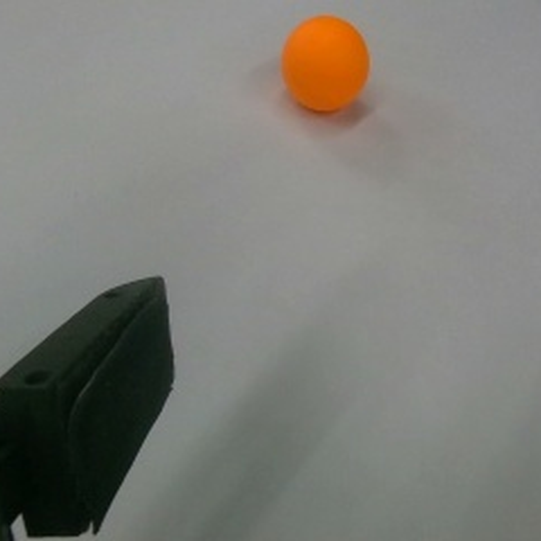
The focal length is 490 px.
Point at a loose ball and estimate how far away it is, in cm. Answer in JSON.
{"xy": [325, 64], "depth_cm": 20.6}
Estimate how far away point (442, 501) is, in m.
0.14
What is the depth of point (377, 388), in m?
0.16
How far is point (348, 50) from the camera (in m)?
0.20
